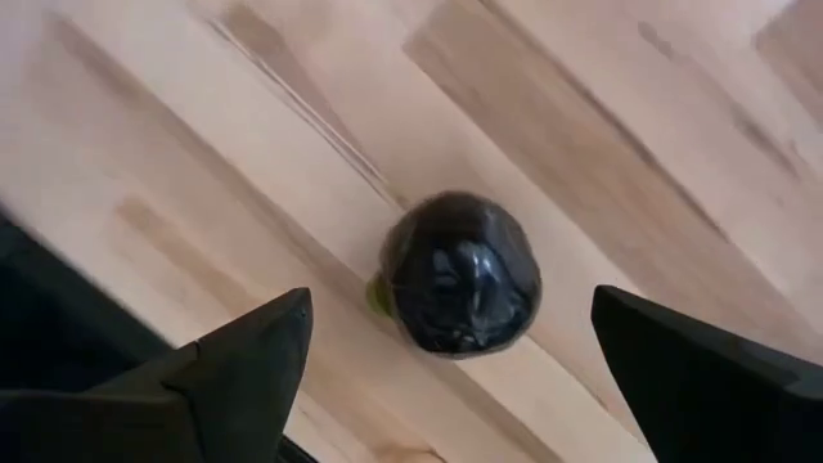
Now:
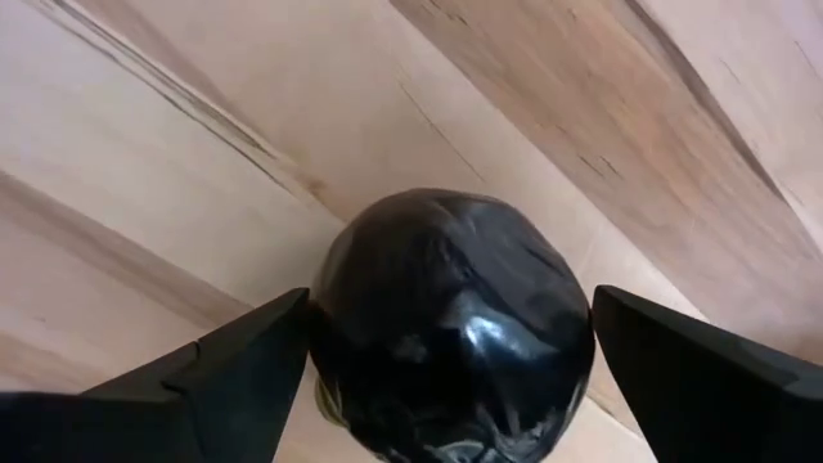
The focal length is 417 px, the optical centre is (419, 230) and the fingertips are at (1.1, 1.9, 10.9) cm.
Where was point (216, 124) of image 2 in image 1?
[355, 161]
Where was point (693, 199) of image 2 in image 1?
[659, 237]
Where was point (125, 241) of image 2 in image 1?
[292, 221]
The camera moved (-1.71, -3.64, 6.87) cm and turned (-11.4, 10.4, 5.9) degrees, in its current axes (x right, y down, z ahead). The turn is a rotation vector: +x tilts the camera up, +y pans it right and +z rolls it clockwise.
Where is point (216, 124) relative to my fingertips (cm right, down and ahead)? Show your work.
Match in image 1: (355, 161)
Lens distortion: small
Corrected for the turn = (355, 161) rotated by (11.4, -10.4, -5.9) degrees = (256, 78)
Disparity in y = 78 − 124 = -46 px
Pixels from centre = 78 − 230 = -152 px
Depth = (focal length × move down − pixels from centre × move ahead) / disparity = (417 × (-3.64) − (-152) × 6.87) / (-46) = (-1517.88 − (-1044.24)) / (-46) = -473.64 / (-46) = 10.3 cm
Right of the camera = (x − centre x) × depth / focal length = (216 − 419) × 10.3 / 417 = -5.0 cm
Down from the camera = (y − centre y) × depth / focal length = (124 − 230) × 10.3 / 417 = -2.6 cm
From the fingertips = (right, down, depth) − fingertips = (-5.0, -2.6, 10.3) − (1.1, 1.9, 10.9) = (-6.1, -4.5, -0.6) cm
Would closing now pinch that exact spot? no
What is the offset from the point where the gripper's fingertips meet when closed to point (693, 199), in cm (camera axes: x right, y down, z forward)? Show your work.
Match in image 1: (659, 237)
Lens distortion: small
Corrected for the turn = (659, 237) rotated by (11.4, -10.4, -5.9) degrees = (566, 136)
Disparity in x = 566 − 693 = -127 px
Pixels from centre = 566 − 419 = 147 px
Depth = (focal length × move right − pixels from centre × move ahead) / disparity = (417 × (-1.71) − 147 × 6.87) / (-127) = (-713.07 − 1009.89) / (-127) = -1722.96 / (-127) = 13.6 cm
Right of the camera = (x − centre x) × depth / focal length = (693 − 419) × 13.6 / 417 = 8.9 cm
Down from the camera = (y − centre y) × depth / focal length = (199 − 230) × 13.6 / 417 = -1.0 cm
From the fingertips = (right, down, depth) − fingertips = (8.9, -1.0, 13.6) − (1.1, 1.9, 10.9) = (7.8, -2.9, 2.7) cm
Would closing now pinch that exact spot? no
